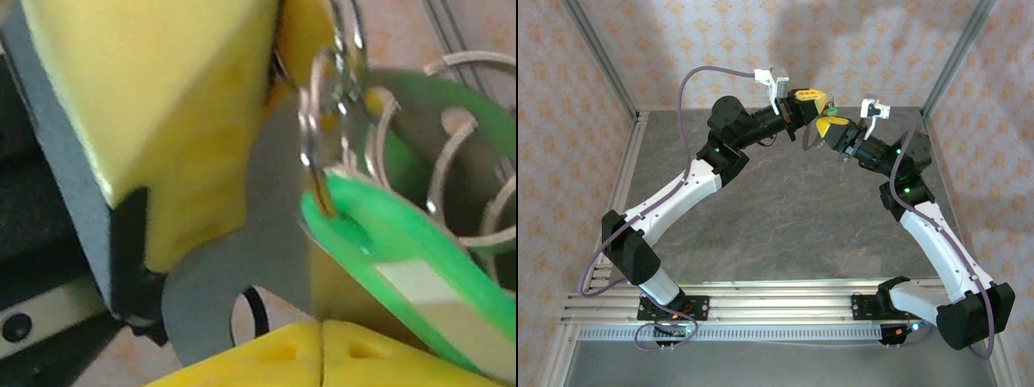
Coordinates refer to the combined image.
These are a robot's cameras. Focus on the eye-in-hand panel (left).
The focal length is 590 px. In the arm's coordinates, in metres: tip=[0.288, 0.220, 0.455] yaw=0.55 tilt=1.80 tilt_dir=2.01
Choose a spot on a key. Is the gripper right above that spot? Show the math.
Key: at (471, 298)
Where the gripper would land: (328, 348)
Error right in the picture ≈ 0.023 m
Error up in the picture ≈ -0.024 m, ignoring height (the point only appears above the landing spot because of the viewpoint)
Picture right, in the arm's axes = (cos(yaw), sin(yaw)) = (cos(0.55), sin(0.55)) = (0.853, 0.523)
Picture up, in the arm's axes = (-sin(yaw), cos(yaw)) = (-0.523, 0.853)
Move = error right × picture right + error up × picture up = 0.023 × (0.853, 0.523) + (-0.024) × (-0.523, 0.853) = (0.032, -0.008) m
New position = tip + move = (0.288, 0.220) + (0.032, -0.008) = (0.320, 0.212) m
Length of the move = √(0.032² + (-0.008)²) = 0.033 m
Lined up (within 0.02 m)? 0.033 ≥ 0.02, so no
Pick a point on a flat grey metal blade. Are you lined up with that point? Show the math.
Flat grey metal blade: at (252, 253)
Where the gripper would land: (328, 348)
Error right in the picture ≈ -0.007 m
Error up in the picture ≈ 0.011 m
Picture right, in the arm's axes = (cos(yaw), sin(yaw)) = (cos(0.55), sin(0.55)) = (0.853, 0.523)
Picture up, in the arm's axes = (-sin(yaw), cos(yaw)) = (-0.523, 0.853)
Move = error right × picture right + error up × picture up = -0.007 × (0.853, 0.523) + 0.011 × (-0.523, 0.853) = (-0.012, 0.006) m
New position = tip + move = (0.288, 0.220) + (-0.012, 0.006) = (0.276, 0.226) m
Length of the move = √((-0.012)² + 0.006²) = 0.013 m
Lined up (within 0.02 m)? 0.013 < 0.02, so yes
